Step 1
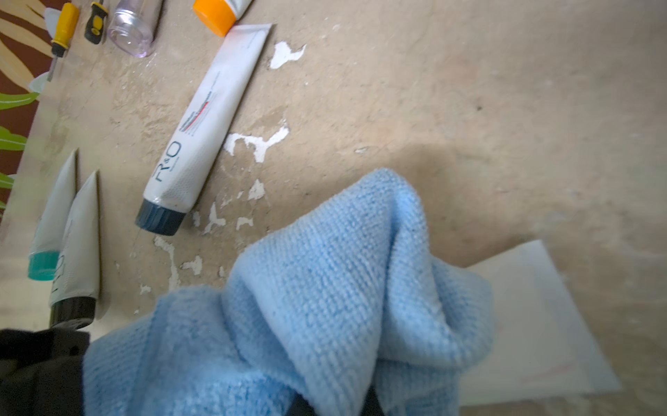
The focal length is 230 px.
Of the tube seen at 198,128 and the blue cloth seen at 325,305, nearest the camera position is the blue cloth.
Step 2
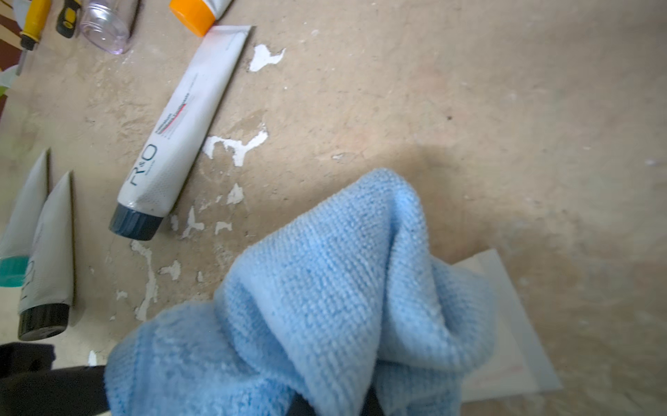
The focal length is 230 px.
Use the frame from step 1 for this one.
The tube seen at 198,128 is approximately 3.4 cm in width.
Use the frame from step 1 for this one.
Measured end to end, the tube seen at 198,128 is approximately 16.9 cm.
